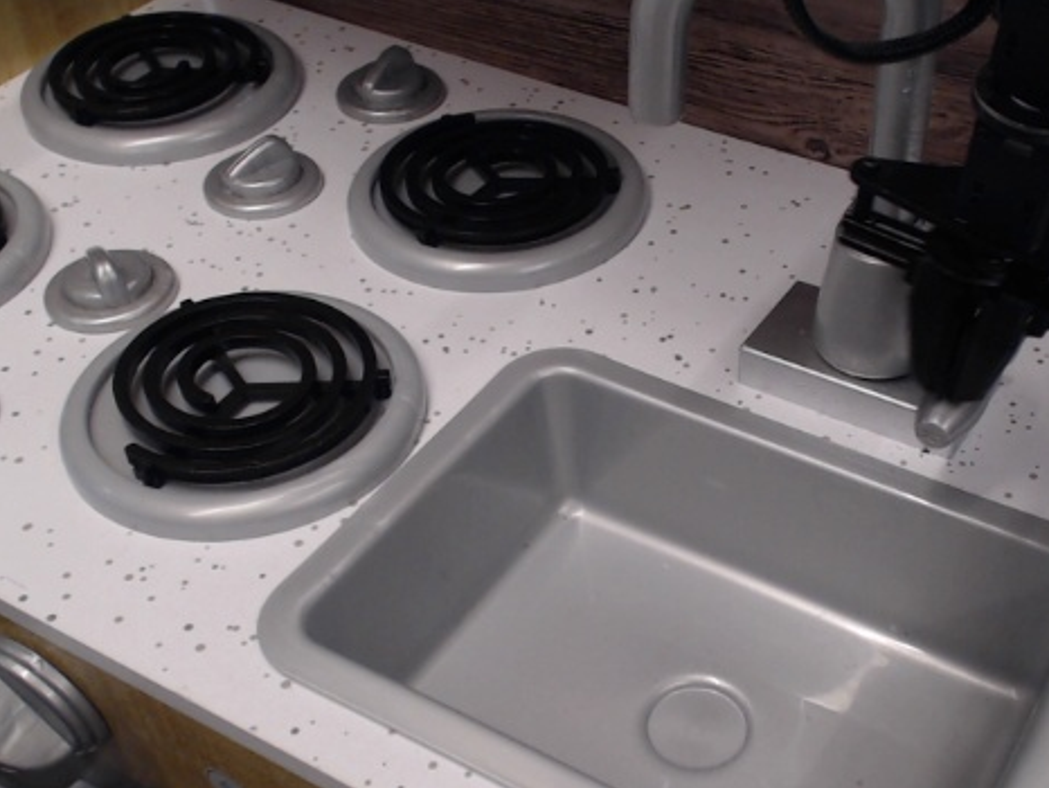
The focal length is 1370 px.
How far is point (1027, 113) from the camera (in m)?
0.375
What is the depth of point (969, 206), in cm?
40.8
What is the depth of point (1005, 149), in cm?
38.9
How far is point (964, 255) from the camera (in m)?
0.434
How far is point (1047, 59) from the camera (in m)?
0.364
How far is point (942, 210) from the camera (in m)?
0.419
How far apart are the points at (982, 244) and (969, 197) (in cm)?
1.5
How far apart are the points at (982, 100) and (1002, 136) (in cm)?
1.4
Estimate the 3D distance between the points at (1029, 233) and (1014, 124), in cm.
4.0
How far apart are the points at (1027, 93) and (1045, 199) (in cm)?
3.2
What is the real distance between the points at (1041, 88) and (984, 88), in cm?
1.7
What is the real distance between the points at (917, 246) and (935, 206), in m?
0.019
